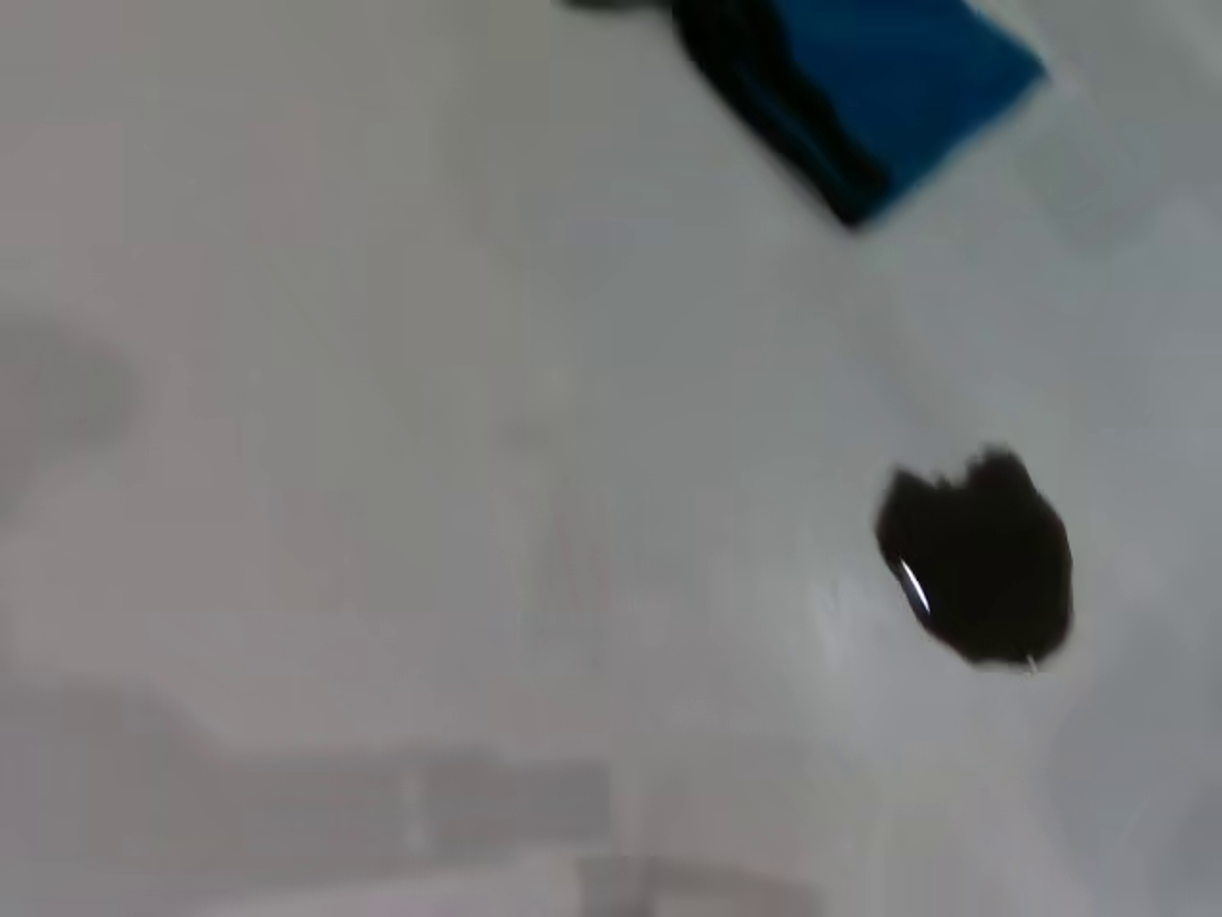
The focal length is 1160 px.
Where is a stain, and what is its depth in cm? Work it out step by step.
Location: (976, 558)
Edges: (939, 479), (1041, 662)
Span in the image = sqrt((1041 - 939)^2 + (662 - 479)^2) = 210 px
Real span ≈ 6.8 cm
Distance from the camera = focal length * real span / span in the image = 1160 * 6.8 / 210 = 37.6 cm
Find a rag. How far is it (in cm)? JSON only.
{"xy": [879, 77], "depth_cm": 42.8}
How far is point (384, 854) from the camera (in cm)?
28.8
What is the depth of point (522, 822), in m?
0.30
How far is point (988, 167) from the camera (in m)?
0.44
